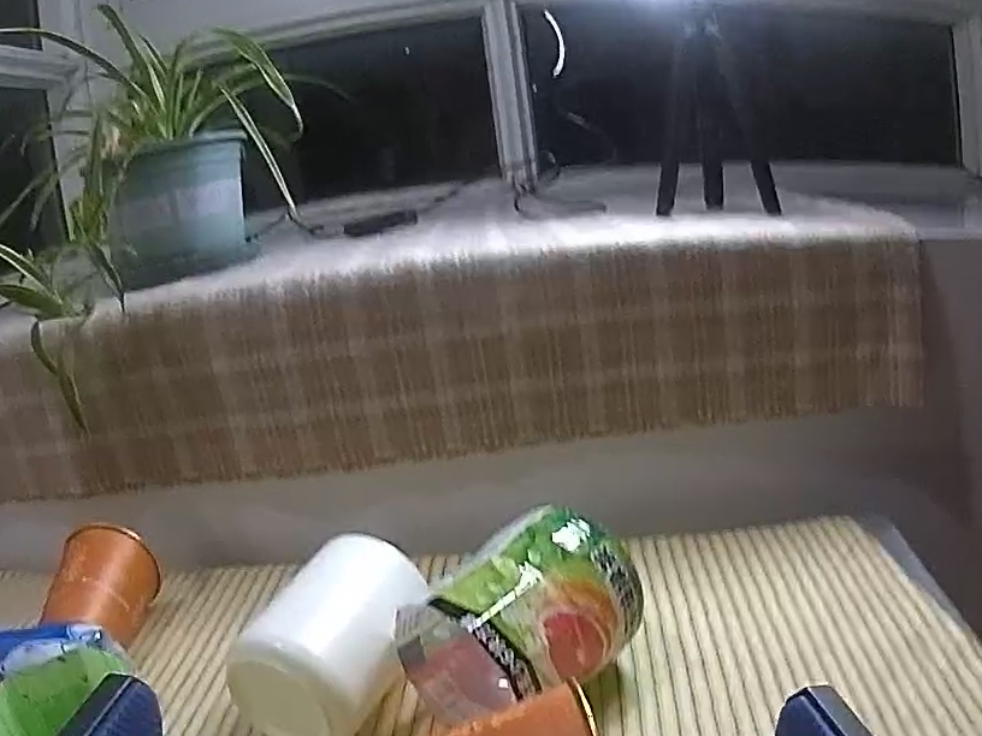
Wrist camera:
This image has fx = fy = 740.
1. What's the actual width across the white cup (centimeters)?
Measured across, the white cup comes to 6.8 centimetres.
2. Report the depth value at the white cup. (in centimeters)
The white cup sits 31.3 centimetres from the camera.
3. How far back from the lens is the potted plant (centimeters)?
The potted plant appears at a camera distance of 54.3 centimetres.
